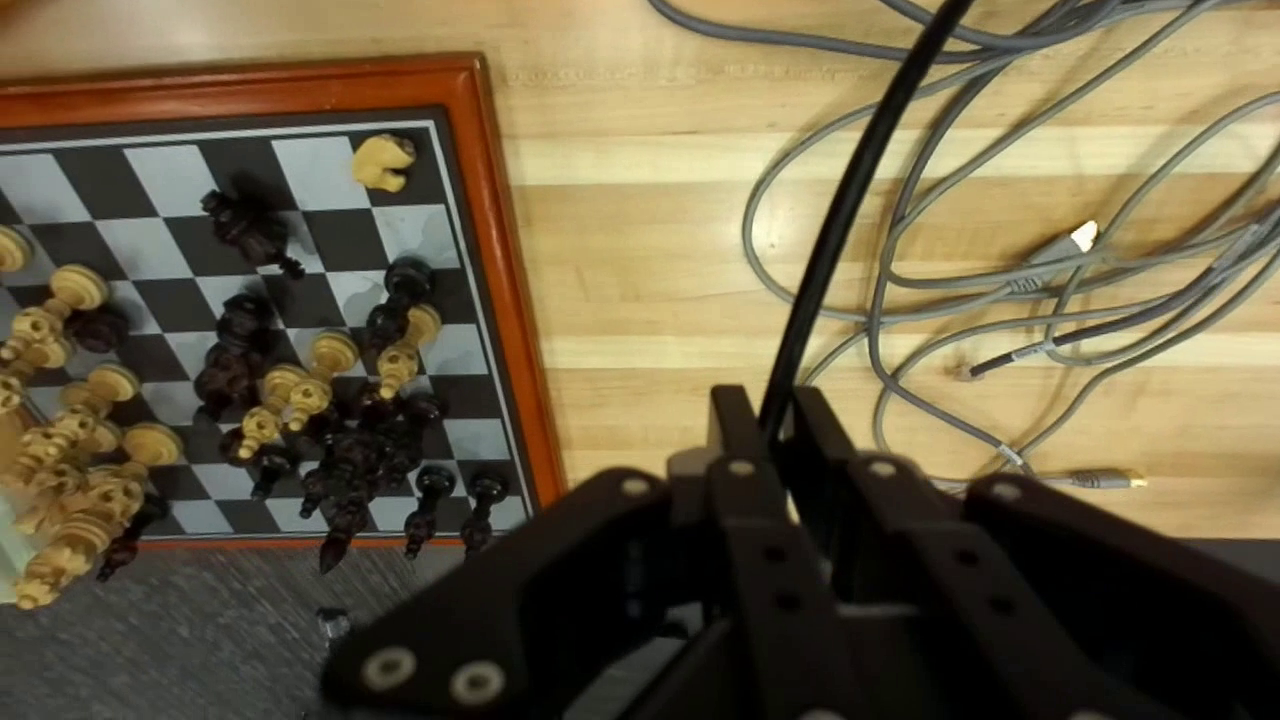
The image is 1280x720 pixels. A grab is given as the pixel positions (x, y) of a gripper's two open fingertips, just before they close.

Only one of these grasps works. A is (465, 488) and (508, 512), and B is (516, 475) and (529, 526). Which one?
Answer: A

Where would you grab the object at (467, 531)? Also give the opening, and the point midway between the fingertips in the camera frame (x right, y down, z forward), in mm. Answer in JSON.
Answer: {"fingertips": [[450, 505], [516, 507]], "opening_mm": 44, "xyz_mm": [-106, 98, 493]}

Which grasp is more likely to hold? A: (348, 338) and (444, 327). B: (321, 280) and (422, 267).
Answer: A

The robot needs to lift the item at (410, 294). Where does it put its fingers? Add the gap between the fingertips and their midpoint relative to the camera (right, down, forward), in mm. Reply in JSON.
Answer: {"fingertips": [[380, 262], [413, 395]], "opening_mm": 88, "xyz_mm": [-128, -14, 387]}

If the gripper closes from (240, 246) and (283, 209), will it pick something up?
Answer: Yes

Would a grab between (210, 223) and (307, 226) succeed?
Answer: Yes

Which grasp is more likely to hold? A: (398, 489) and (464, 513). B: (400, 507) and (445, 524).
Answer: B

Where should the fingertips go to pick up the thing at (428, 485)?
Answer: [[392, 486], [454, 541]]

